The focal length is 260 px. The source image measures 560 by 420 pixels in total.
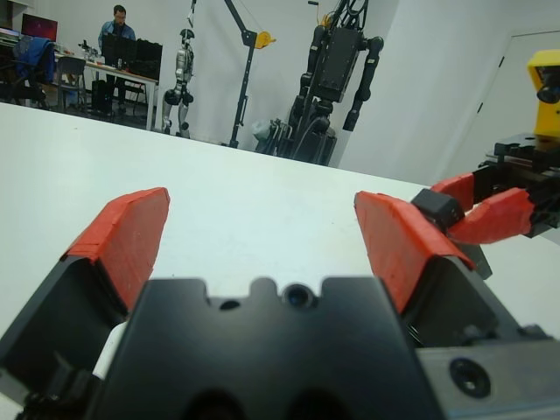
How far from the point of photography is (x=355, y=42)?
1.262m

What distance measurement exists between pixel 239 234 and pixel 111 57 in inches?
126.00

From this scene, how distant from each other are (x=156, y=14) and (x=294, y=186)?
10.639 ft

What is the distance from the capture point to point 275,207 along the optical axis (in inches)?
14.68

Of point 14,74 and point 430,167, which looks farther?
point 430,167

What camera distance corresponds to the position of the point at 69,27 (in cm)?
270.7

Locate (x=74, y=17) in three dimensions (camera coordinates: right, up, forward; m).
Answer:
(-1.983, 2.133, 2.671)

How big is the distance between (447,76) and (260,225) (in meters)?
3.127

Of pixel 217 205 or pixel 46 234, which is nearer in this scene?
pixel 46 234

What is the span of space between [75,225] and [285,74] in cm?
285.7

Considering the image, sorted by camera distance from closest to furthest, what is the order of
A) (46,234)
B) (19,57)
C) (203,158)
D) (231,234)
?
(46,234)
(231,234)
(203,158)
(19,57)

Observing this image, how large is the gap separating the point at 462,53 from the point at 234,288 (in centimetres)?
330.8

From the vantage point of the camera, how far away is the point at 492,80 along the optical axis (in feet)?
8.046

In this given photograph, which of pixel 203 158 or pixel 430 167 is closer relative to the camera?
pixel 203 158

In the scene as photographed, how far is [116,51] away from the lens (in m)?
2.570

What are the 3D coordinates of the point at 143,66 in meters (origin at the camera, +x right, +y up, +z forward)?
(-1.211, 1.548, 2.635)

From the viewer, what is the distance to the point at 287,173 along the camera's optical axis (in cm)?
57.1

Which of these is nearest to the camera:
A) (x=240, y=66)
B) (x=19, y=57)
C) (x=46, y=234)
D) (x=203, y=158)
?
(x=46, y=234)

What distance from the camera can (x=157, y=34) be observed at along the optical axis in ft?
9.087

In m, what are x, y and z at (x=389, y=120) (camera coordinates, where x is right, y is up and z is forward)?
(1.272, 1.022, 2.669)

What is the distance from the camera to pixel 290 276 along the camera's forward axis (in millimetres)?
233

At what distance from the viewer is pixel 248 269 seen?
0.745 ft

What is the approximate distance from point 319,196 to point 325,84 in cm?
113.1
